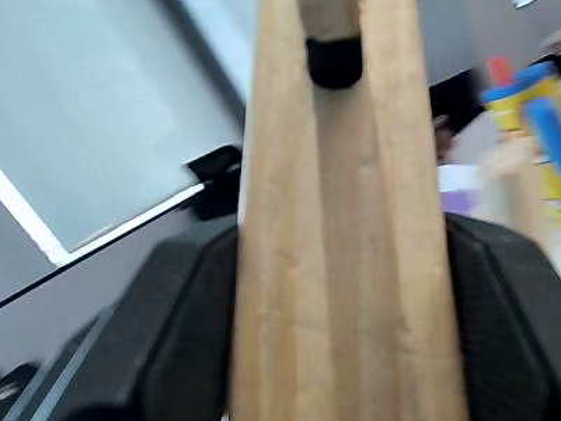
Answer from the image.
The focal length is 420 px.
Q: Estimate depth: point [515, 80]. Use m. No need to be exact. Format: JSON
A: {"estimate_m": 0.48}
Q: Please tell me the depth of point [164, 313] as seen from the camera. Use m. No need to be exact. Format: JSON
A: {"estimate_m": 0.06}
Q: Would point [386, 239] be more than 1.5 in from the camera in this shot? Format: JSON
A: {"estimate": true}
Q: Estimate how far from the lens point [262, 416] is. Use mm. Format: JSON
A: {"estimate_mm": 75}
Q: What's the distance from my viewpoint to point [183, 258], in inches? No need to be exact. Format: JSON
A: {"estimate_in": 3}
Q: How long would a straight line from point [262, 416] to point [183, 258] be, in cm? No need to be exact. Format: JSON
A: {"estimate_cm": 3}
